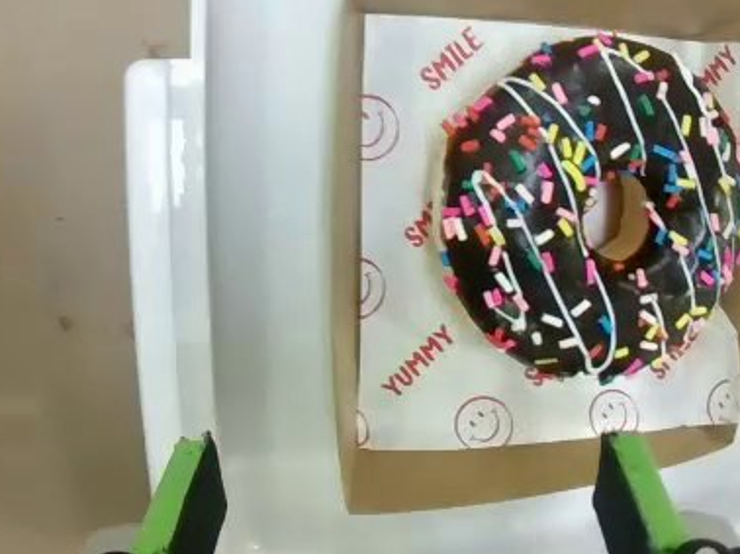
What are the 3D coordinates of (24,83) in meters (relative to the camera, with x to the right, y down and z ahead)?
(-0.095, -0.052, 0.173)

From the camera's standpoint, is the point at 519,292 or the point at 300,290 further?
the point at 300,290

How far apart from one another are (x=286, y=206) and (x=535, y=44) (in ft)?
0.273

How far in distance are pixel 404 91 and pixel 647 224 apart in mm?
76

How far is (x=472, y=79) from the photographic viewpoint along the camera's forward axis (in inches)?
7.39

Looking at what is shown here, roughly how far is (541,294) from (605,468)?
0.056 m

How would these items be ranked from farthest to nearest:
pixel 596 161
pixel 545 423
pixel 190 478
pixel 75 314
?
pixel 545 423 > pixel 75 314 > pixel 596 161 > pixel 190 478

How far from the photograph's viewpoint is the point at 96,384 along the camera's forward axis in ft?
0.650

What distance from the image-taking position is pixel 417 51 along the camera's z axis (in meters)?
0.183

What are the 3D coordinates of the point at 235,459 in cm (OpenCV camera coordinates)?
(-3.9, 5.3, 20.0)

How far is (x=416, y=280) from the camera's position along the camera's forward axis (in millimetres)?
197

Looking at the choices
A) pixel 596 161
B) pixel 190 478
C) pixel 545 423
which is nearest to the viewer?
pixel 190 478

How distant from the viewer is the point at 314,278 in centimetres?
19.3

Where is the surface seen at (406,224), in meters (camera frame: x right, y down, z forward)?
(0.010, -0.014, 0.193)

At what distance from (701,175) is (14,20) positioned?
0.629ft

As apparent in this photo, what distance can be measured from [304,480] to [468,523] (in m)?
0.058

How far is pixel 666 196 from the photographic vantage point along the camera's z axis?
0.578 feet

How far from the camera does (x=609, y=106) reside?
16.7cm

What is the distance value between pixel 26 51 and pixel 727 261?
0.667 feet

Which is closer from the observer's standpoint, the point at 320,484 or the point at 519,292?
the point at 519,292

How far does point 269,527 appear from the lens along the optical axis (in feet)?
0.665

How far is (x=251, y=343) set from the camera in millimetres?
192

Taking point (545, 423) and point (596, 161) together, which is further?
point (545, 423)
